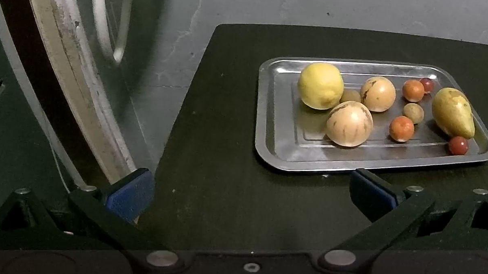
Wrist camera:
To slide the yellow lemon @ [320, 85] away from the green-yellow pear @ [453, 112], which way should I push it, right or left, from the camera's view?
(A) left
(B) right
(A)
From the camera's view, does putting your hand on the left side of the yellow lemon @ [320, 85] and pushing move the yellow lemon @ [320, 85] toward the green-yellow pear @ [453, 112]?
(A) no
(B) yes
(B)
